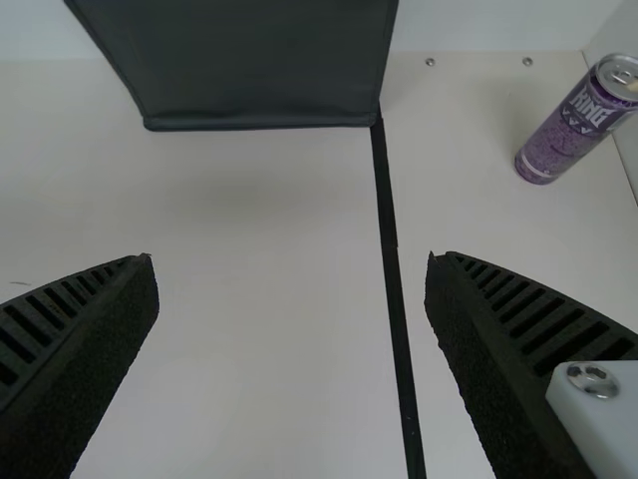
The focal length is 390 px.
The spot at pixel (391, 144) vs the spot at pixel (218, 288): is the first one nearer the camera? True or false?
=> False.
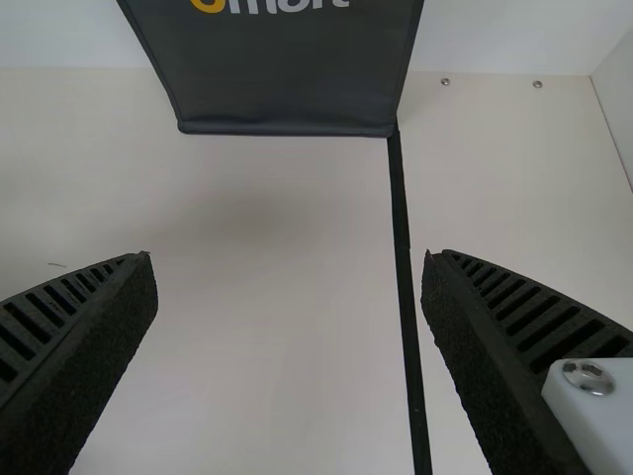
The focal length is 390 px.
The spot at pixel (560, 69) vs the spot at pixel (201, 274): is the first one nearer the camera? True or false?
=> False.
